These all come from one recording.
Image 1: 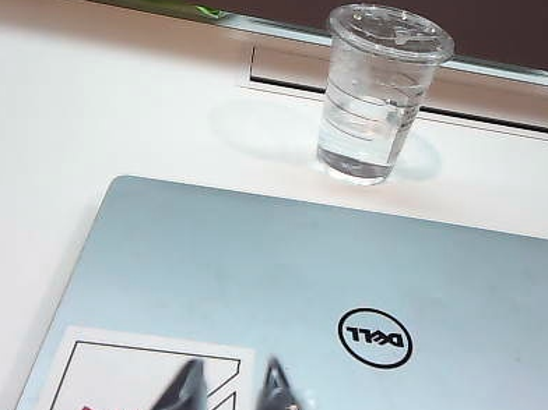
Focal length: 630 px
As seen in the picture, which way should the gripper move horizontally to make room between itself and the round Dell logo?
left

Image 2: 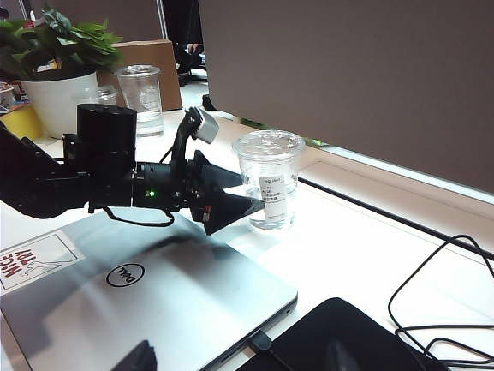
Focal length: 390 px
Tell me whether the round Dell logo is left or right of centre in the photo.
left

